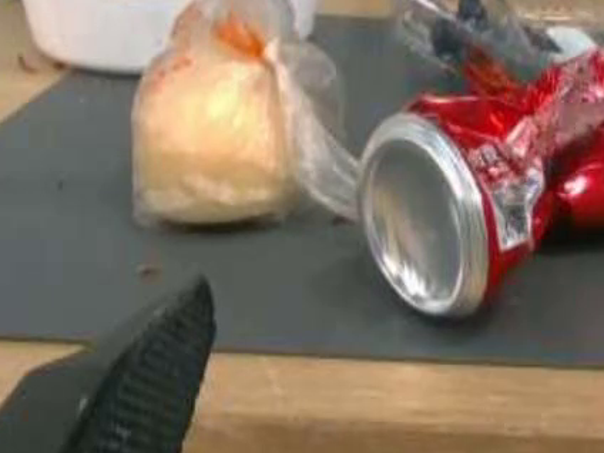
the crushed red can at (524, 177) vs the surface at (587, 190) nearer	The crushed red can at (524, 177).
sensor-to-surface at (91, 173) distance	0.339 m.
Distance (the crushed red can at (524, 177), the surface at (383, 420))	0.074 m.
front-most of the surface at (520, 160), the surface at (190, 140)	The surface at (520, 160).
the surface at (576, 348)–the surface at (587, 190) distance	0.054 m.
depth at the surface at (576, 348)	0.221 m.
